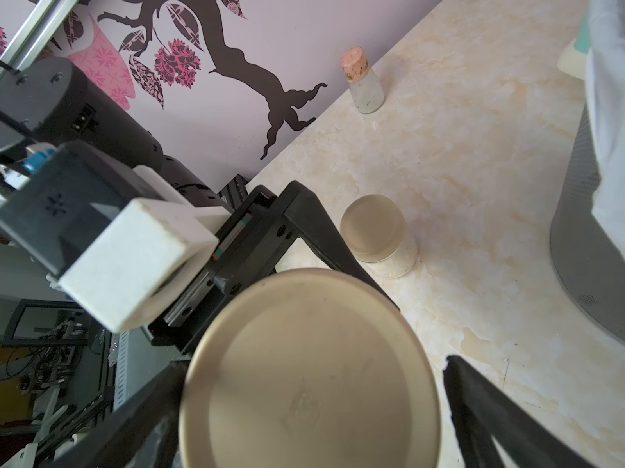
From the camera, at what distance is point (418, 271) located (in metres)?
0.393

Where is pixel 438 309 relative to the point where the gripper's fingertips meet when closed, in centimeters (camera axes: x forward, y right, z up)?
(26.5, 17.1, -4.8)

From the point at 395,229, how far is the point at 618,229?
0.658 ft

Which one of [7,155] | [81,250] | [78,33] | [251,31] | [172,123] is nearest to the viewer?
[81,250]

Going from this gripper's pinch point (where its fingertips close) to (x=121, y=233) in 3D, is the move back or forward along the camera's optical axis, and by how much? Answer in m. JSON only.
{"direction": "back", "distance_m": 0.024}

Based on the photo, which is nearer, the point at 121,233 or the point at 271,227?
the point at 121,233

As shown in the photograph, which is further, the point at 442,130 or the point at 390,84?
the point at 390,84

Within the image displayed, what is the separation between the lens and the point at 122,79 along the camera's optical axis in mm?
505

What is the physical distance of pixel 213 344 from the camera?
92mm

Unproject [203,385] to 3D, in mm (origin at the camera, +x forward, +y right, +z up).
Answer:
(90, -36, -47)

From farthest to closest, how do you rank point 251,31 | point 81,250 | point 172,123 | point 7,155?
point 172,123
point 251,31
point 7,155
point 81,250

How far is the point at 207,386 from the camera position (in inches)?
3.55

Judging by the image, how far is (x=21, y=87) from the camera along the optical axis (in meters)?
0.130

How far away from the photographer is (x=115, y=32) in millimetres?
458

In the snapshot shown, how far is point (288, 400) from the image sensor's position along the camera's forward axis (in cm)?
9.1

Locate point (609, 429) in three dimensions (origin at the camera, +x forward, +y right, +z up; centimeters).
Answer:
(25.2, 28.2, -17.3)

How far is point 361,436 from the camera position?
8.5 centimetres

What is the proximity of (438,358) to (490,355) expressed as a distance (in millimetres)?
58

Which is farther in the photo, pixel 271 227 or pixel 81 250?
pixel 271 227

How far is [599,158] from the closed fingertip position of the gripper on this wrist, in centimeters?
15.1

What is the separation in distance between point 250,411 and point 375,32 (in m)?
0.760

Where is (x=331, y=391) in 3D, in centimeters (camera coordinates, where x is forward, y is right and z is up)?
(8.9, 0.6, -4.9)

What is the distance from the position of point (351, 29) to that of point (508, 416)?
72.4cm

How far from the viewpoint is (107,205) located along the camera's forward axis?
7.3 centimetres

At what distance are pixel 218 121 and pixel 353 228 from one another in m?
0.468

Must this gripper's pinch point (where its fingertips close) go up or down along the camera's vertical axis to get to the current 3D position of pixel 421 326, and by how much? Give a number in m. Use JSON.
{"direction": "down", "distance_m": 0.071}

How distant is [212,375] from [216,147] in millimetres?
663
